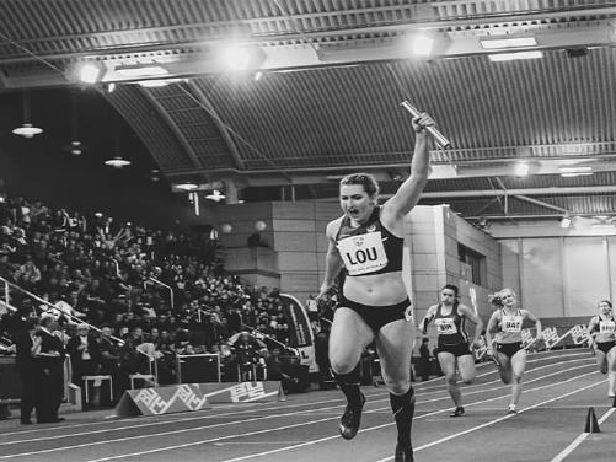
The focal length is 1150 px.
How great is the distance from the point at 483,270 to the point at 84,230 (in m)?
29.7

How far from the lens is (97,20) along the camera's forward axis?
31711 millimetres

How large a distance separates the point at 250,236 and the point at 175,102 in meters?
7.79

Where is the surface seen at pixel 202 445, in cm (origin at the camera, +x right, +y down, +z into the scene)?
(-119, 242, 1296)

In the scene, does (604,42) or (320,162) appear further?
(320,162)

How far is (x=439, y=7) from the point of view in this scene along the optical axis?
3039 centimetres

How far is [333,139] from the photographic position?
4404 centimetres

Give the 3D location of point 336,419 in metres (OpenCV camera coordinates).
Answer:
(0.43, 2.84, 17.41)

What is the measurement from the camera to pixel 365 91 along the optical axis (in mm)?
39946

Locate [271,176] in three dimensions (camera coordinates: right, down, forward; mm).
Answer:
(-1560, -2312, 48725)

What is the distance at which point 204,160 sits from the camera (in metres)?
46.7

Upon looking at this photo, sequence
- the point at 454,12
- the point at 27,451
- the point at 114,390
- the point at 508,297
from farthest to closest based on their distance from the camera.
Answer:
the point at 454,12 → the point at 114,390 → the point at 508,297 → the point at 27,451

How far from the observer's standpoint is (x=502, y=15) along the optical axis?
99.2 ft

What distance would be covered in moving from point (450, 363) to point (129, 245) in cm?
2331

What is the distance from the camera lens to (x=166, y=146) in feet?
150

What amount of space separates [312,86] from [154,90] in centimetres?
566

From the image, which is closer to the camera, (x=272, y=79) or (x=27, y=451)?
(x=27, y=451)

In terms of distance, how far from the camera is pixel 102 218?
130 feet

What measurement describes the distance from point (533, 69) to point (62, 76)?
597 inches

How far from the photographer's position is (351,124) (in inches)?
1673

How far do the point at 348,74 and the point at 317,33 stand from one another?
7.80 m

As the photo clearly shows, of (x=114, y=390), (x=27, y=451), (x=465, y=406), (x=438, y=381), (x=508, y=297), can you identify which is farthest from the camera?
(x=438, y=381)

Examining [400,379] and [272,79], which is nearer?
[400,379]
